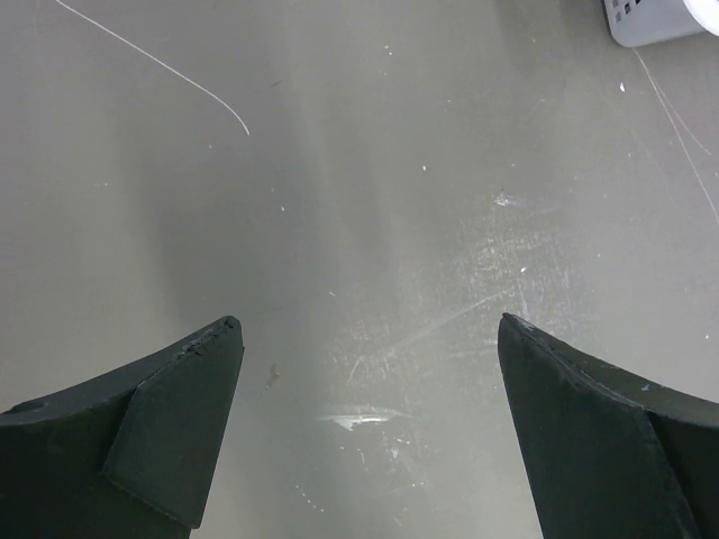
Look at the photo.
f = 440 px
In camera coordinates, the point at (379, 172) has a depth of 31.3 centimeters.
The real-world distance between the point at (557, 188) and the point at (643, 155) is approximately 7.6 centimeters.
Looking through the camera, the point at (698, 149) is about 34.4 centimeters away.
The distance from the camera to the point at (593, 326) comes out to 34.0 centimeters.
